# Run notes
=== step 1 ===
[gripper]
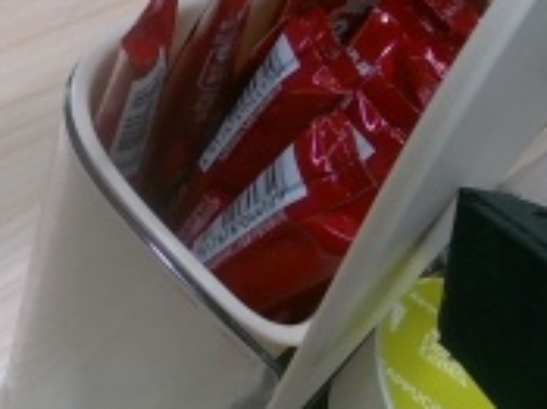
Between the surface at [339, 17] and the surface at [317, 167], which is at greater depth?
The surface at [339, 17], by depth.
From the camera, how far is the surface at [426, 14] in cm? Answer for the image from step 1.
It's roughly 17.5 cm from the lens.
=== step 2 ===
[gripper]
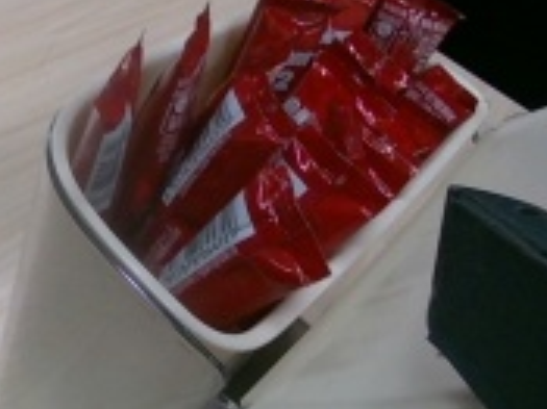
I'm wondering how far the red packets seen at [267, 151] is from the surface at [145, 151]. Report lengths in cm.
3.5 cm
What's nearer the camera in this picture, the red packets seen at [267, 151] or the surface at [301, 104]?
I'd say the red packets seen at [267, 151].
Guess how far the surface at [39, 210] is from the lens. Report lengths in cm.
Close to 15.6 cm.
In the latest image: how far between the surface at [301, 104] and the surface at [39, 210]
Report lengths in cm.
About 8.5 cm, straight-line.
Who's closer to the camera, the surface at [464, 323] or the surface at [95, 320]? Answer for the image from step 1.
That would be the surface at [464, 323].
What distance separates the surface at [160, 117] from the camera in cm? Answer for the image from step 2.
It's roughly 16.6 cm from the lens.
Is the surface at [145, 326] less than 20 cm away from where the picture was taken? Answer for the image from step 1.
yep
